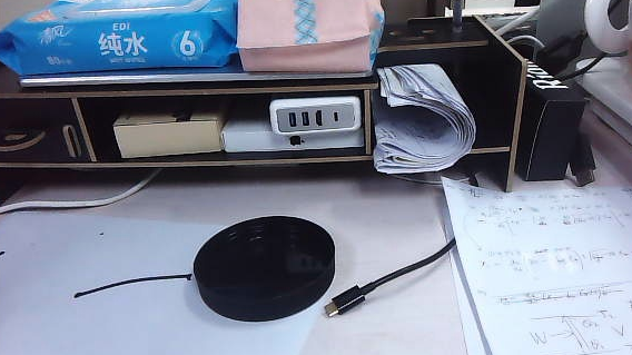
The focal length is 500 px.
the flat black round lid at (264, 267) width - 0.096 m
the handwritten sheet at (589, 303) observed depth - 0.331 m
